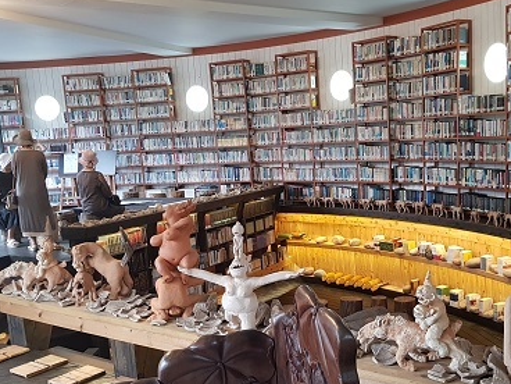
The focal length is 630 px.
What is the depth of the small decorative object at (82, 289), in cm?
436.0
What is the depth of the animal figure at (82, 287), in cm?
436.0
